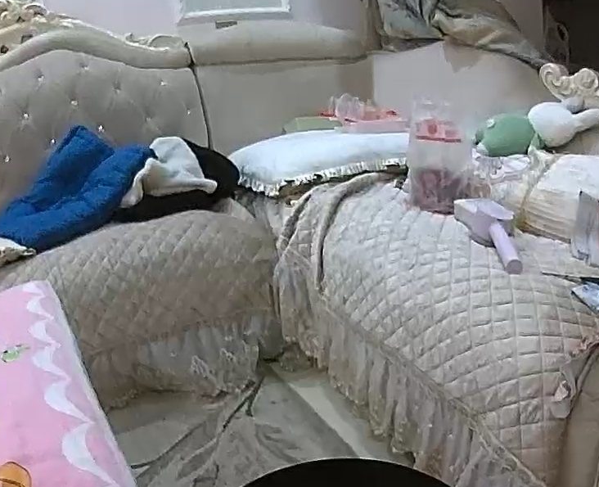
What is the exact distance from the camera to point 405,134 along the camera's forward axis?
164.2cm

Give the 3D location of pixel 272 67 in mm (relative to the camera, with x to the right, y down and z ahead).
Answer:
(-93, -699, 1900)

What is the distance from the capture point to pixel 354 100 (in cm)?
168.2

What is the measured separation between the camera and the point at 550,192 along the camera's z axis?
100.6cm

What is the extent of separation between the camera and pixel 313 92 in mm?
1965

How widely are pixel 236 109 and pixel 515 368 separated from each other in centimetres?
148.3

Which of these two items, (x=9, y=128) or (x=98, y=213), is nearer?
(x=98, y=213)

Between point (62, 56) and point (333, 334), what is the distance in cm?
130.2

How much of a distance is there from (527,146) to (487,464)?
0.863 metres

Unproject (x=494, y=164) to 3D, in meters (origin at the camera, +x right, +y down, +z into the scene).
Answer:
(0.467, -0.213, 1.166)

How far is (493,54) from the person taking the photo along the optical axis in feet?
4.900

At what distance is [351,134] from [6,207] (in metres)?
1.129

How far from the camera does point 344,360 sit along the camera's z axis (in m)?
1.078

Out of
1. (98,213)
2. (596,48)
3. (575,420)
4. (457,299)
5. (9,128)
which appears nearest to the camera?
(575,420)

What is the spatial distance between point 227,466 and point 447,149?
0.878 m

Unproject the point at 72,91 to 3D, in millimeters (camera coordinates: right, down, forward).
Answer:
(-714, -544, 1499)

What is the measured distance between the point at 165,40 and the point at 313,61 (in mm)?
574

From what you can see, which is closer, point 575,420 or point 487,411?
point 575,420

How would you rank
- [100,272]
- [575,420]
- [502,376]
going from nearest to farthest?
[575,420]
[502,376]
[100,272]

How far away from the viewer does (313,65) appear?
196.5cm

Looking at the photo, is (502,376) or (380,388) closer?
(502,376)

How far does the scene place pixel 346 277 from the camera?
105.1cm

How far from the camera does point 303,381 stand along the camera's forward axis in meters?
1.250
